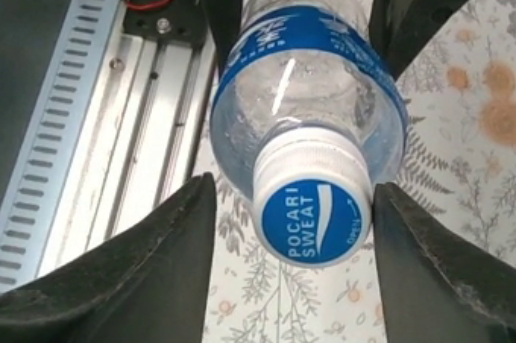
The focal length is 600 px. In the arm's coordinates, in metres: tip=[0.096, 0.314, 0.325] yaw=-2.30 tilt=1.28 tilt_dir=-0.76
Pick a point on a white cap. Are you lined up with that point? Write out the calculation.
White cap: pixel (313, 195)
Spot straight below the gripper: (293, 194)
Gap right in the picture ≈ 0.004 m
Gap up in the picture ≈ -0.003 m
Picture right, in the arm's axes = (cos(yaw), sin(yaw)) = (cos(-2.30), sin(-2.30)) = (-0.666, -0.746)
Picture up, in the arm's axes = (-sin(yaw), cos(yaw)) = (0.746, -0.666)
Move = gap right × picture right + gap up × picture up = 0.004 × (-0.666, -0.746) + (-0.003) × (0.746, -0.666) = (-0.005, -0.001) m
Target = tip + move = (0.096, 0.314) + (-0.005, -0.001) = (0.091, 0.313) m
Distance to move = √((-0.005)² + (-0.001)²) = 0.005 m
Lined up (within 0.02 m)? 0.005 < 0.02, so yes
